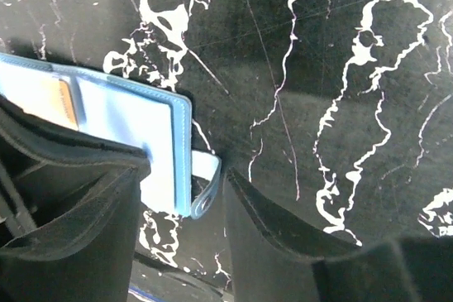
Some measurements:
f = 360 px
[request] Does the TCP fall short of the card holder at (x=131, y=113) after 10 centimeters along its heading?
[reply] No.
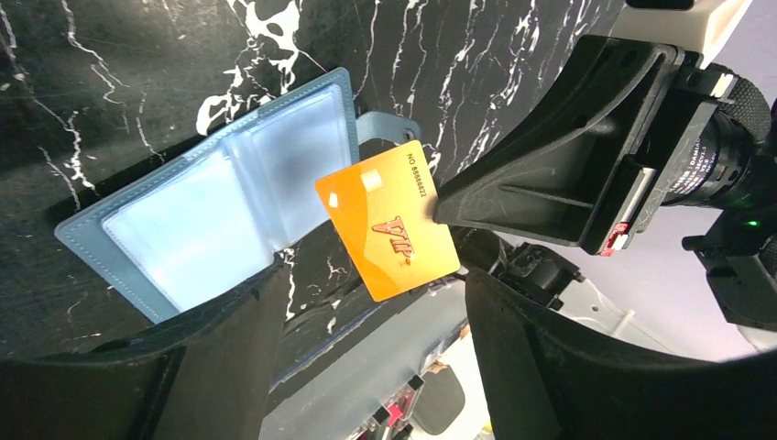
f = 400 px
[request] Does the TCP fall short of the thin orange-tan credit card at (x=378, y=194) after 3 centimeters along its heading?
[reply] Yes.
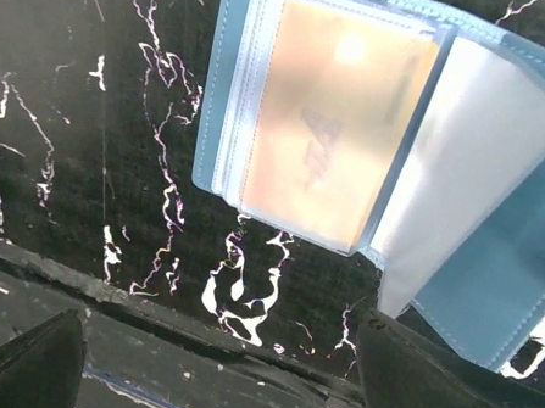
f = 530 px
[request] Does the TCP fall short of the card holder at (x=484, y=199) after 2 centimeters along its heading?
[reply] Yes.
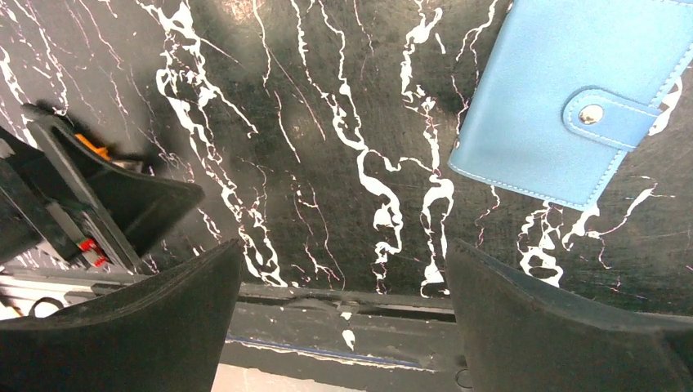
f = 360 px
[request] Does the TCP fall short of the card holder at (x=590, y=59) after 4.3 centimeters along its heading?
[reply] Yes.
